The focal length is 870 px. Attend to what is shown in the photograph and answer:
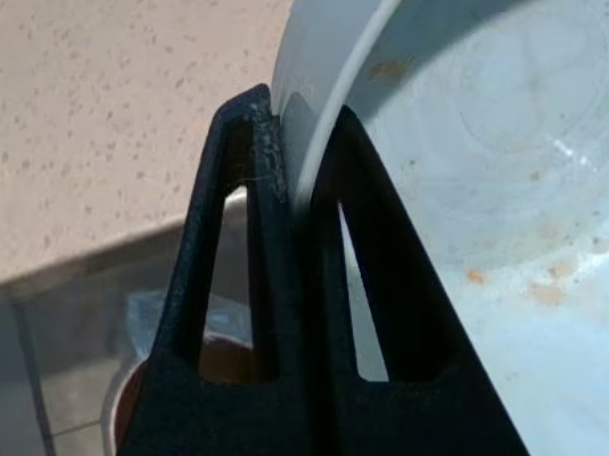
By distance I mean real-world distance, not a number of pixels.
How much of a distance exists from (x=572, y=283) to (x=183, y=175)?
0.168 m

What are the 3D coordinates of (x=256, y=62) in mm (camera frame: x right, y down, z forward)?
(-20, -67, 345)

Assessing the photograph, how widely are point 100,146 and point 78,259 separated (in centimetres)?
4.6

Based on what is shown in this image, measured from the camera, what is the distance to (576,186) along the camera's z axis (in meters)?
0.206

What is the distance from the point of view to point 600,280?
21.2 centimetres

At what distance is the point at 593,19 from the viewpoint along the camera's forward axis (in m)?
0.189

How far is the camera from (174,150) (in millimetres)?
338

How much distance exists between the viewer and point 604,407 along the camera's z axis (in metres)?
0.198

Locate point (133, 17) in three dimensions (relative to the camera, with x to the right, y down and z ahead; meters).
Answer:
(-0.072, -0.088, 0.351)

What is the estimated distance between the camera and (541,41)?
0.188 m

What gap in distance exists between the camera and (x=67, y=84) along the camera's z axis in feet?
1.131

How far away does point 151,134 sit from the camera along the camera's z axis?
1.114 ft

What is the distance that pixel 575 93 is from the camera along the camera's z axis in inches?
7.63

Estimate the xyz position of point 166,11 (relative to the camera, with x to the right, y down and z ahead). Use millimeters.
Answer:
(-58, -90, 351)

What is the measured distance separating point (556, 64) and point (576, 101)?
0.40 inches
